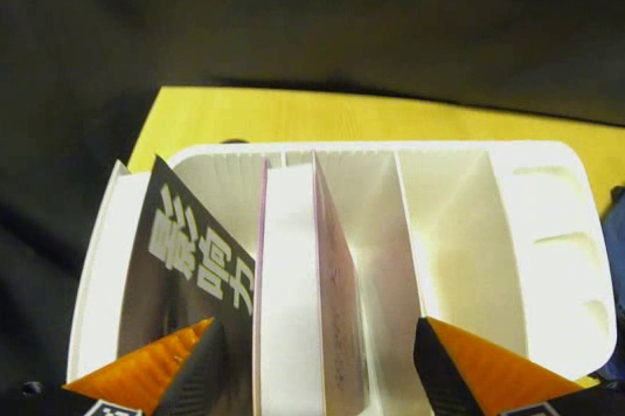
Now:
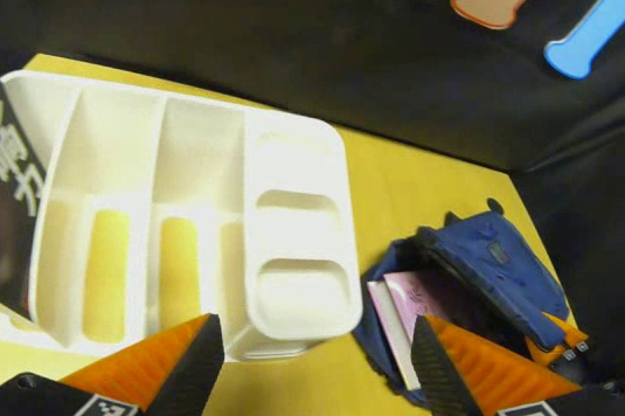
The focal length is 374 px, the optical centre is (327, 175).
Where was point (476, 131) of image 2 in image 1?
out of view
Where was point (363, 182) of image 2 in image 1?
hidden
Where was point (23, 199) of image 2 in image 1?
[241, 302]
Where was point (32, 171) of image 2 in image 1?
[240, 267]
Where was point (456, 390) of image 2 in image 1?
on the gripper
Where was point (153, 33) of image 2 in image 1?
[305, 45]
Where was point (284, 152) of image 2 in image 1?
[535, 191]
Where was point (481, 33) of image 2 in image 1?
out of view
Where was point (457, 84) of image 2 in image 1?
out of view
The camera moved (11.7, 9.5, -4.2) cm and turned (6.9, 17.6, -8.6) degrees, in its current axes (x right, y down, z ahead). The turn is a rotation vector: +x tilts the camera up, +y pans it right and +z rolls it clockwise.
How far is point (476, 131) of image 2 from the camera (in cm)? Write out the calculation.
Same point in image 1: out of view, so can't triangulate
Estimated depth ≈ 75.5 cm
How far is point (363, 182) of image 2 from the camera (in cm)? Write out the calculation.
Same point in image 1: hidden, so can't triangulate
Estimated depth ≈ 65.6 cm
